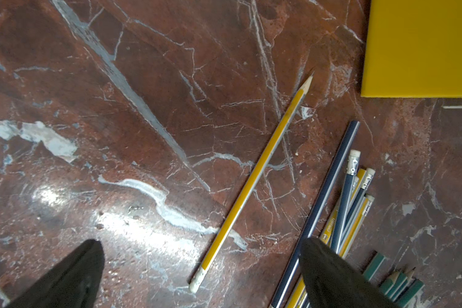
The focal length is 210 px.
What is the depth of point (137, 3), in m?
0.126
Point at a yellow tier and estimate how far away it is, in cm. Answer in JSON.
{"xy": [430, 23], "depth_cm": 12.7}
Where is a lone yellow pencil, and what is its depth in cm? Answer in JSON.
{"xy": [255, 175], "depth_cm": 16.0}
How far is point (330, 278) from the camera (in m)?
0.074
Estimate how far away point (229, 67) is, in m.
0.147
